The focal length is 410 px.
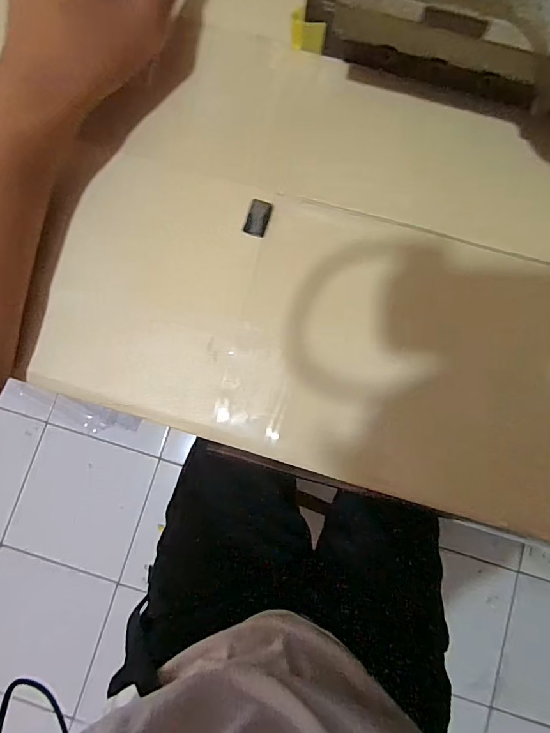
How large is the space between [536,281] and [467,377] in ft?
0.240

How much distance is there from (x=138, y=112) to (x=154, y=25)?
0.047 m

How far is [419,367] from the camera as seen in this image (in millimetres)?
258

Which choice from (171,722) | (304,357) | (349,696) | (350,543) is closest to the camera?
(304,357)

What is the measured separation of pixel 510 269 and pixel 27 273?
0.975 feet

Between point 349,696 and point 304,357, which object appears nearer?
point 304,357

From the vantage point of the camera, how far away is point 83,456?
3.627ft

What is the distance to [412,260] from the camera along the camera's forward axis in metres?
0.251

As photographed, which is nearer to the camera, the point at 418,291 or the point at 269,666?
the point at 418,291

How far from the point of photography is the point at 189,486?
566mm

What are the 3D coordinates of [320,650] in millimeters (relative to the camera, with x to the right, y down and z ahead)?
(45, 282, 427)

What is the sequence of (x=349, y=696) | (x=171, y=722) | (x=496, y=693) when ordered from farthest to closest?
(x=496, y=693) > (x=349, y=696) > (x=171, y=722)

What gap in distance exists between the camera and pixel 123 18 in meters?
0.223

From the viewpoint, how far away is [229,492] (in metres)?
0.576

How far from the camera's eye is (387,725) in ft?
1.134

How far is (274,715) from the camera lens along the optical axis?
1.086 feet

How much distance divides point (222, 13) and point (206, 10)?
0.037ft

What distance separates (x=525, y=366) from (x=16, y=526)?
49.41 inches

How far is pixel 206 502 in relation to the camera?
22.34 inches

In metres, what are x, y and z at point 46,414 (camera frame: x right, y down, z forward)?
(-0.593, 0.123, 1.076)

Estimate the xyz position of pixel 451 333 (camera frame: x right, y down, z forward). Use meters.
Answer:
(0.112, -0.022, 0.263)

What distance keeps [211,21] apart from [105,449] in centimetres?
103.0

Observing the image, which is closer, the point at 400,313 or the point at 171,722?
the point at 400,313
